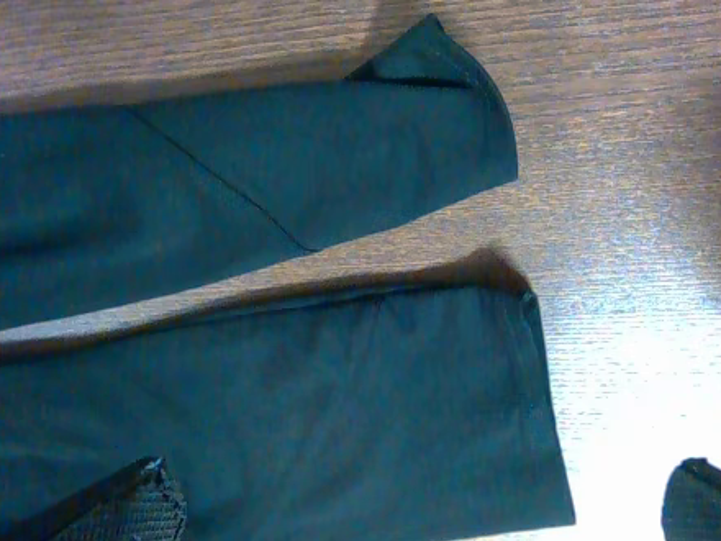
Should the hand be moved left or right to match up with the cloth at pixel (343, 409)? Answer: Confirmed: left.
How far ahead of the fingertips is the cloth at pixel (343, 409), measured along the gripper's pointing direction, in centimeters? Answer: 13.5 cm more.
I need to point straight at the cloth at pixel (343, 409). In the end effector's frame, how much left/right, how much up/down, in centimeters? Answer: Go 3.7 cm to the left and 8.4 cm down.
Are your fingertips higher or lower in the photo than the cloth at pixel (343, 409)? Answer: In the photo, the fingertips appear lower than the cloth at pixel (343, 409).
